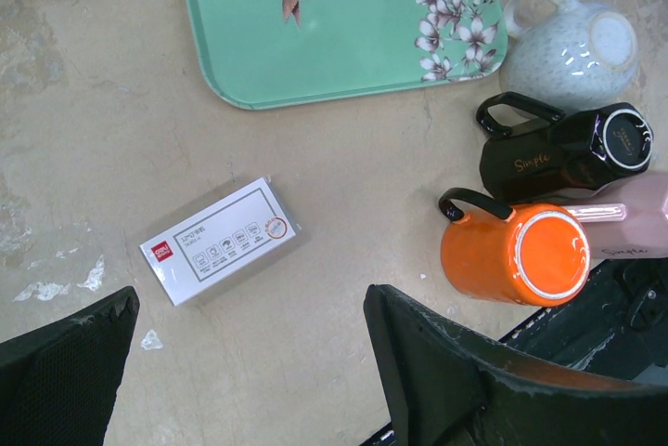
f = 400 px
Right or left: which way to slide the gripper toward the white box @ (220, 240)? left
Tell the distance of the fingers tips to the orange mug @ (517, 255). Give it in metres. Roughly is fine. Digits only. 0.25
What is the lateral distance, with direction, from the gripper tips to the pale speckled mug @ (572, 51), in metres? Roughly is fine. right: 0.26
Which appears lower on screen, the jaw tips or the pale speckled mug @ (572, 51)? the jaw tips
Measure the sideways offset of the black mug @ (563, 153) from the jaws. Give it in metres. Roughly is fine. right: 0.23
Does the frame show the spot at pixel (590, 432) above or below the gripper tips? below
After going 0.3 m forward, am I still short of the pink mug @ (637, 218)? no
